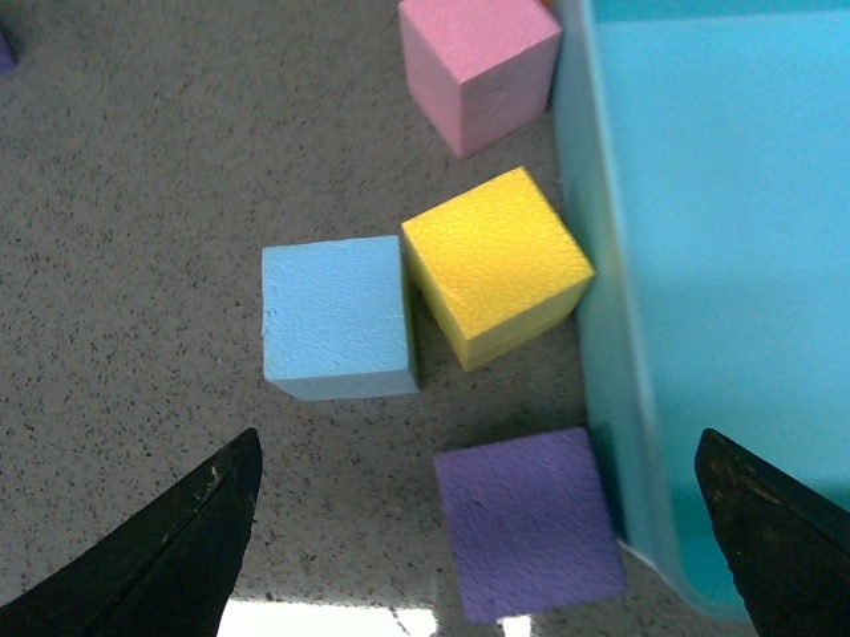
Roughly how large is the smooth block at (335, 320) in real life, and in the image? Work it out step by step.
True span ≈ 7.0 cm
Opposite edges: (329, 242), (342, 397)
Span in the image = √((342 - 329)² + (397 - 242)²) = 156 px
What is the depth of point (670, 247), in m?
0.274
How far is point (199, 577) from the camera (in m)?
0.077
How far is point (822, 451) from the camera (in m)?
0.240
